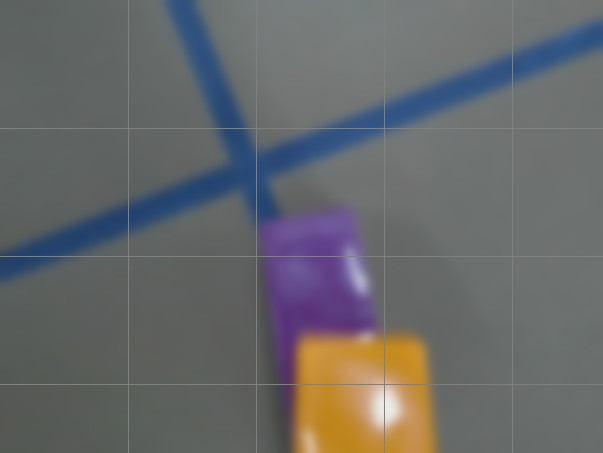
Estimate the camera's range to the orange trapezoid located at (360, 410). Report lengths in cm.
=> 14.3
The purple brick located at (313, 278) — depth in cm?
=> 18.6
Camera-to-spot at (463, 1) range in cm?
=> 20.6
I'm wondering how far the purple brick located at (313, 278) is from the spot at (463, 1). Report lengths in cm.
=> 11.4
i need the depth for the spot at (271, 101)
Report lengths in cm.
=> 20.8
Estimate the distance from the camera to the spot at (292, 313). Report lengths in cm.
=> 18.7
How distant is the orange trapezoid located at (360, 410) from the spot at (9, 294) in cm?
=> 13.8
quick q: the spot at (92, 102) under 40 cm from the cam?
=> Yep
